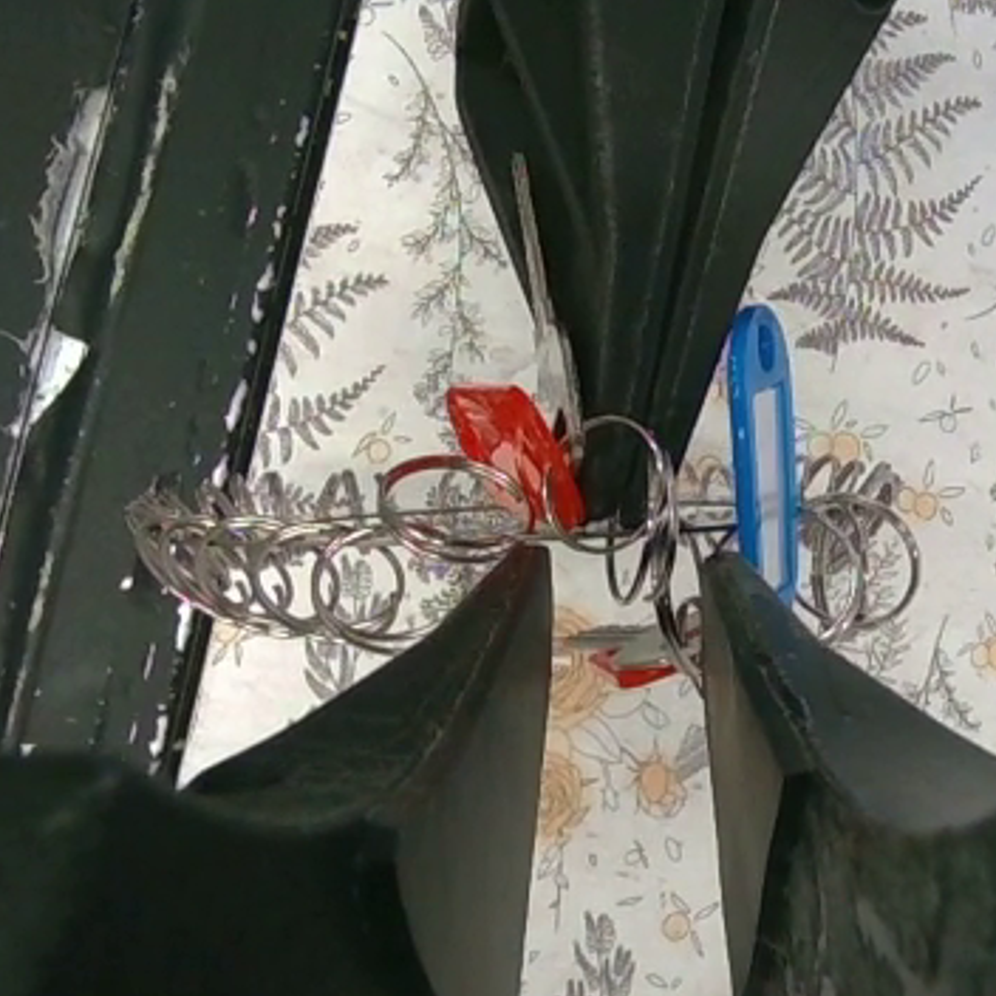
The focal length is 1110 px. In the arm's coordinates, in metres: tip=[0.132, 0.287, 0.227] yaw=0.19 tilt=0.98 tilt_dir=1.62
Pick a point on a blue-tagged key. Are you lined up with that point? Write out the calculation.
Blue-tagged key: pixel (768, 496)
Where the gripper would land if it went straight down: (490, 556)
Offset right in the image ≈ 0.018 m
Offset up in the image ≈ 0.011 m
Image right, in the arm's axes = (cos(yaw), sin(yaw)) = (cos(0.19), sin(0.19)) = (0.982, 0.189)
Image up, in the arm's axes = (-sin(yaw), cos(yaw)) = (-0.189, 0.982)
Move = offset right × image right + offset up × image up = 0.018 × (0.982, 0.189) + 0.011 × (-0.189, 0.982) = (0.016, 0.014) m
Goal = tip + move = (0.132, 0.287) + (0.016, 0.014) = (0.148, 0.301) m
Distance to move = √(0.016² + 0.014²) = 0.021 m
Lined up (within 0.02 m)? 0.021 ≥ 0.02, so no
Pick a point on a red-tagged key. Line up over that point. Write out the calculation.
Red-tagged key: pixel (502, 434)
Where the gripper would land if it went straight down: (490, 556)
Offset right in the image ≈ -0.015 m
Offset up in the image ≈ 0.020 m
Image right, in the arm's axes = (cos(yaw), sin(yaw)) = (cos(0.19), sin(0.19)) = (0.982, 0.189)
Image up, in the arm's axes = (-sin(yaw), cos(yaw)) = (-0.189, 0.982)
Move = offset right × image right + offset up × image up = -0.015 × (0.982, 0.189) + 0.020 × (-0.189, 0.982) = (-0.019, 0.017) m
Goal = tip + move = (0.132, 0.287) + (-0.019, 0.017) = (0.113, 0.304) m
Distance to move = √((-0.019)² + 0.017²) = 0.025 m
Lined up before moving (within 0.02 m)? 0.025 ≥ 0.02, so no
